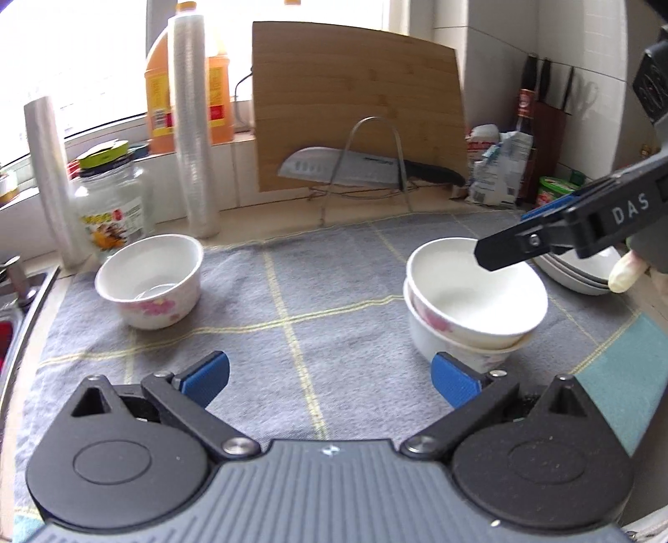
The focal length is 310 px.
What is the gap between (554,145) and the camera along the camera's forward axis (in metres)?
0.501

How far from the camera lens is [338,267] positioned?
0.341m

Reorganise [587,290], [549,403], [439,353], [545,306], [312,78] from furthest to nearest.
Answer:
[312,78] > [587,290] > [545,306] > [439,353] > [549,403]

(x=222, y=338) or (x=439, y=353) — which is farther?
(x=222, y=338)

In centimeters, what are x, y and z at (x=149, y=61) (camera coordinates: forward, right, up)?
(30.9, -26.4, 31.6)

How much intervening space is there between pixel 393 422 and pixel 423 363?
0.197 feet

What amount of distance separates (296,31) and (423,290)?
1.251 ft

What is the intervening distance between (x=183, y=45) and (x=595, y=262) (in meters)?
0.627

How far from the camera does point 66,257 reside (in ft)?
1.056

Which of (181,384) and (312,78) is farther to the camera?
(312,78)

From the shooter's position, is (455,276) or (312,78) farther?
(312,78)

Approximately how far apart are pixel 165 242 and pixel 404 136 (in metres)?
0.359

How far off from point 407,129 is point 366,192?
136 mm

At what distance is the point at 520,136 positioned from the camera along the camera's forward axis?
459 mm

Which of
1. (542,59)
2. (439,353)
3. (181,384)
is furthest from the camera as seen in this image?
(542,59)

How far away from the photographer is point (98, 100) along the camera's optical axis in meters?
0.384

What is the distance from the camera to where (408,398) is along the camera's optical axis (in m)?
0.211

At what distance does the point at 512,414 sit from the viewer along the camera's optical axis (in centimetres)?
8.3

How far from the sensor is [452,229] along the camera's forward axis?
1.422ft

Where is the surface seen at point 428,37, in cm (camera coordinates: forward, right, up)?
(49.3, 20.6, 51.9)

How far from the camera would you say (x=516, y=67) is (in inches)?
19.09

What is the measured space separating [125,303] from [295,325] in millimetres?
146

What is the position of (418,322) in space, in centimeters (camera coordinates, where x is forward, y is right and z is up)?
(21.1, 6.0, -3.0)
